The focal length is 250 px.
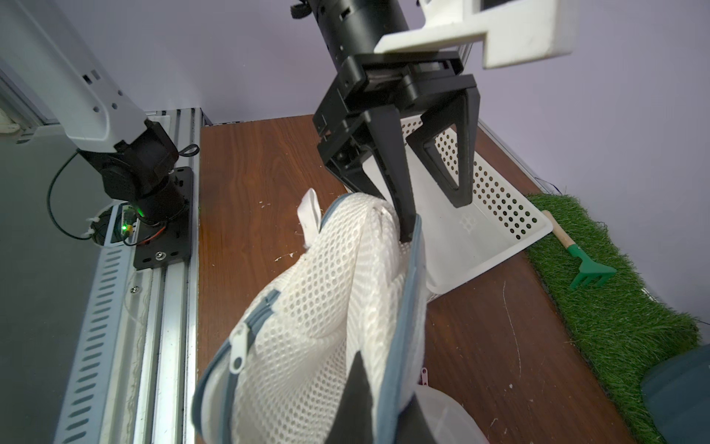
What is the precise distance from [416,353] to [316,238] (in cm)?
6.7

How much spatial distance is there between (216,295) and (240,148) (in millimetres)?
339

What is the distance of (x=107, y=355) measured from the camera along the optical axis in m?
0.315

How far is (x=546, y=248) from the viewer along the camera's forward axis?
0.475 metres

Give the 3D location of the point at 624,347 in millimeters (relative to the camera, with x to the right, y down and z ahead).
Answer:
(386, 173, 369)

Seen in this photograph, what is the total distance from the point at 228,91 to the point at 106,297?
478 millimetres

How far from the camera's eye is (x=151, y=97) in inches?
22.83

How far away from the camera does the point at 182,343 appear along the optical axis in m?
0.334

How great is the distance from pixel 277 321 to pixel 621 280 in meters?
0.603

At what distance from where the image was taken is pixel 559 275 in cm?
44.1

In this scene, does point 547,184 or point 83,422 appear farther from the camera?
point 547,184

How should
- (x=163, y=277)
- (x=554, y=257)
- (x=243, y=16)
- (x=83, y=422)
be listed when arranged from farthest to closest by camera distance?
1. (x=243, y=16)
2. (x=554, y=257)
3. (x=163, y=277)
4. (x=83, y=422)

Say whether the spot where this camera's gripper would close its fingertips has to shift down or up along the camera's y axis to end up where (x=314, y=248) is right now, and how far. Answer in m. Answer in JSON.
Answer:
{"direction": "up", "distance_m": 0.040}

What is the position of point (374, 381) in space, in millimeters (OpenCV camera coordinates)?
(2, 40, 66)

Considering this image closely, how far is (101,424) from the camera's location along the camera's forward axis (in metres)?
0.276

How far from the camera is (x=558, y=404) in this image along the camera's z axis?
0.334m

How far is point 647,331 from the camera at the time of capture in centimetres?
38.1

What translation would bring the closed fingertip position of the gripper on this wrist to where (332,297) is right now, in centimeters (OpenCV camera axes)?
(-1.5, -2.0, 1.4)

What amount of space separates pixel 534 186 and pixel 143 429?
2.614ft

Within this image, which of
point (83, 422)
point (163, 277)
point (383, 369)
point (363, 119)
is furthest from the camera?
point (163, 277)

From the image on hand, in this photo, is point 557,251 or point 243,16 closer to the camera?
point 557,251

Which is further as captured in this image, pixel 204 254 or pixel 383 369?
pixel 204 254

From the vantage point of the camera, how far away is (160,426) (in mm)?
282

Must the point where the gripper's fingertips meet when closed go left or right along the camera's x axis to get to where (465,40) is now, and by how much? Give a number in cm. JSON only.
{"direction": "right", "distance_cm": 4.7}

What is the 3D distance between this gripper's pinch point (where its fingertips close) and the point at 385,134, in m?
0.111

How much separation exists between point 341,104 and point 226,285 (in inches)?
13.51

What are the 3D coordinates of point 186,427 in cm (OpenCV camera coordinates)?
(-20.6, 21.8, 28.2)
